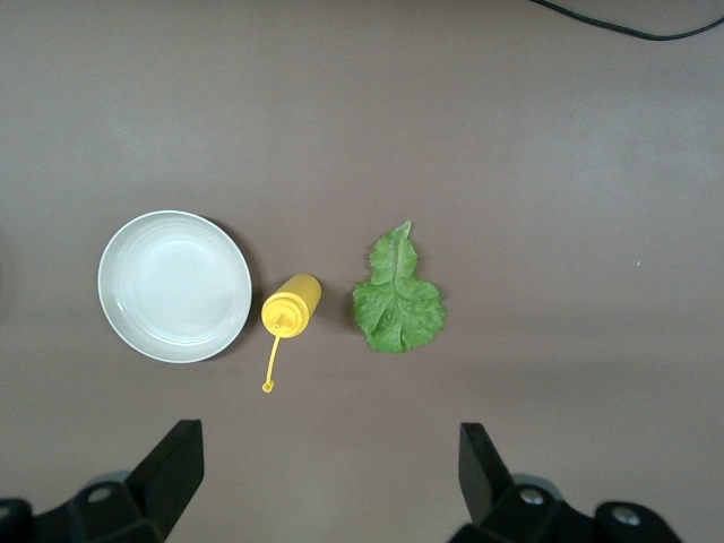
fingertips → the green lettuce leaf: 16 in
forward gripper travel left to the yellow squeeze bottle: 10 in
left or right from the jaws to the yellow squeeze bottle: left
